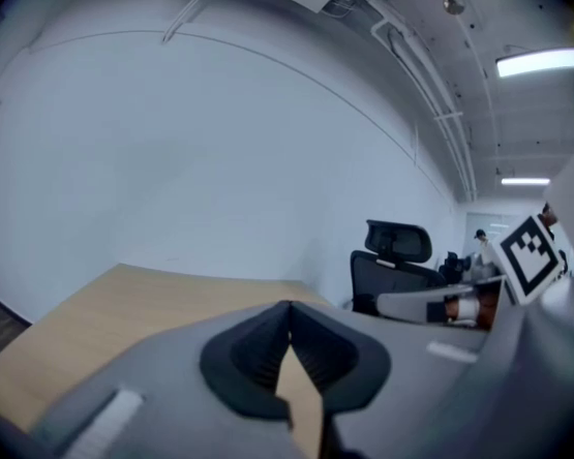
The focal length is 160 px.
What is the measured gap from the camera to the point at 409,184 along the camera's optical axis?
1.52m

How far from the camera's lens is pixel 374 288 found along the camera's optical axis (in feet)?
2.35

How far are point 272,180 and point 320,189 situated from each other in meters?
0.32

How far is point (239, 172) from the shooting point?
2.443 feet

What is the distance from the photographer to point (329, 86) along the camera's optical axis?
960mm

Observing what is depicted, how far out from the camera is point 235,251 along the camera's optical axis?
0.77m

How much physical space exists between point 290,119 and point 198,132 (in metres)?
0.54

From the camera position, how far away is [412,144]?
1578 millimetres

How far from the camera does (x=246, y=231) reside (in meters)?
0.79

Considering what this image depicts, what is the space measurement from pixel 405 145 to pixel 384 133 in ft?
1.70

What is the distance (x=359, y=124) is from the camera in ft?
3.64

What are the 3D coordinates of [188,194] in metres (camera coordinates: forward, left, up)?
(0.647, 0.461, 0.162)

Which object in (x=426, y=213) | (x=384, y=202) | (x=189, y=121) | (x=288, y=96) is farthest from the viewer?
(x=426, y=213)

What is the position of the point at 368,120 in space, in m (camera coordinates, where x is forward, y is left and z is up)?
(1.167, -0.758, 0.997)

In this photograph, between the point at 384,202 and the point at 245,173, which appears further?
the point at 384,202

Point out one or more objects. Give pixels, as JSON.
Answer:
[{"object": "tabletop", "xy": [101, 310]}]

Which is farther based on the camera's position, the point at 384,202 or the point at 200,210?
the point at 384,202

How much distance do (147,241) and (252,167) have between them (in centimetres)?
63.5
